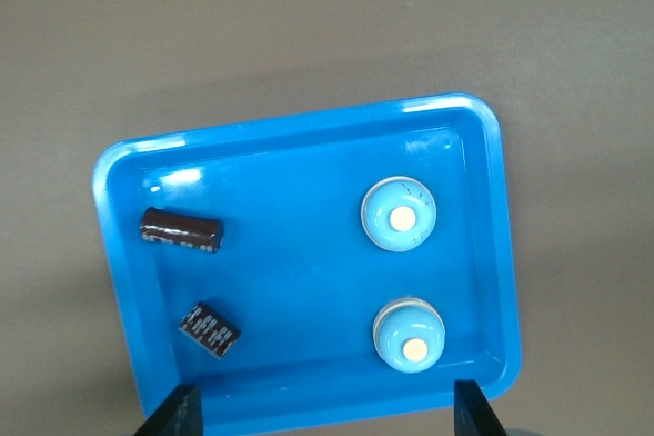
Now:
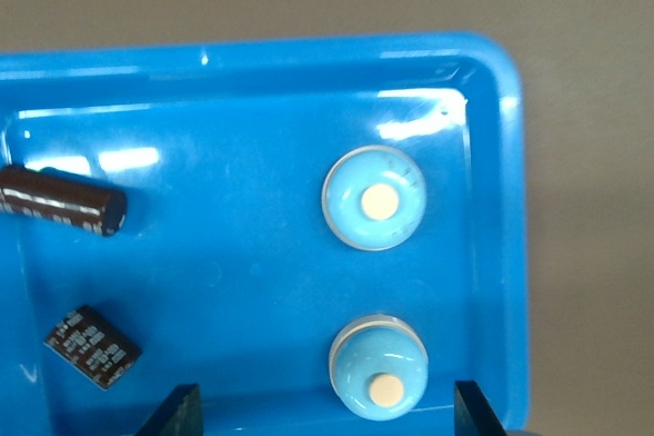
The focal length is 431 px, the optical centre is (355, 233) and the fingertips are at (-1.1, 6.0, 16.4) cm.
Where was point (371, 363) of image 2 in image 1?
[403, 332]
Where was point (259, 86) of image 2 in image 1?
[310, 140]
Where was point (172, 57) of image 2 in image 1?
[249, 128]
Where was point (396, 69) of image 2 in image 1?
[407, 121]
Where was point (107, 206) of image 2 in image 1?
[215, 233]
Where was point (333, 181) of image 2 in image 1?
[368, 204]
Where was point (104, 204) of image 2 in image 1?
[214, 231]
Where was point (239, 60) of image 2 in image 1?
[297, 127]
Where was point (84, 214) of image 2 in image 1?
[201, 239]
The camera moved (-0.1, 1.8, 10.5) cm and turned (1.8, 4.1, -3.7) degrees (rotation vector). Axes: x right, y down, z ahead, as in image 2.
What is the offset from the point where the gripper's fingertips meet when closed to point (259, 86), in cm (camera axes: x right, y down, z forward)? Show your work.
Same point in image 1: (310, 140)
Lens distortion: small
Without the rotation = (310, 140) rotated by (-1.8, -4.1, 3.7) degrees = (285, 150)
Parallax in y = 150 − 86 = 64 px
Pixels from centre = 150 − 233 = -83 px
Depth = (focal length × move down − pixels from centre × move ahead) ÷ parallax = (431 × 1.8 − (-83) × 10.5) ÷ 64 = (775.8 − (-871.5)) ÷ 64 = 1647.3 ÷ 64 = 25.7 cm
Right of the camera = (x − centre x) × depth ÷ focal length = (259 − 355) × 25.7 ÷ 431 = -5.7 cm
Down from the camera = (y − centre y) × depth ÷ focal length = (86 − 233) × 25.7 ÷ 431 = -8.8 cm
From the fingertips = (right, down, depth) − fingertips = (-5.7, -8.8, 25.7) − (-1.1, 6.0, 16.4) = (-4.6, -14.8, 9.3) cm
Is that point where the fingertips would close? no
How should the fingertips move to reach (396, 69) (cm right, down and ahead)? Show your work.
Same point in image 1: (407, 121)
Lens distortion: small
Without the rotation = (407, 121) rotated by (-1.8, -4.1, 3.7) degrees = (382, 139)
Parallax in y = 139 − 69 = 70 px
Pixels from centre = 139 − 233 = -94 px
Depth = (focal length × move down − pixels from centre × move ahead) ÷ parallax = (431 × 1.8 − (-94) × 10.5) ÷ 70 = (775.8 − (-987)) ÷ 70 = 1762.8 ÷ 70 = 25.2 cm
Right of the camera = (x − centre x) × depth ÷ focal length = (396 − 355) × 25.2 ÷ 431 = 2.4 cm
Down from the camera = (y − centre y) × depth ÷ focal length = (69 − 233) × 25.2 ÷ 431 = -9.6 cm
From the fingertips = (right, down, depth) − fingertips = (2.4, -9.6, 25.2) − (-1.1, 6.0, 16.4) = (3.5, -15.6, 8.8) cm
Is that point where the fingertips would close? no
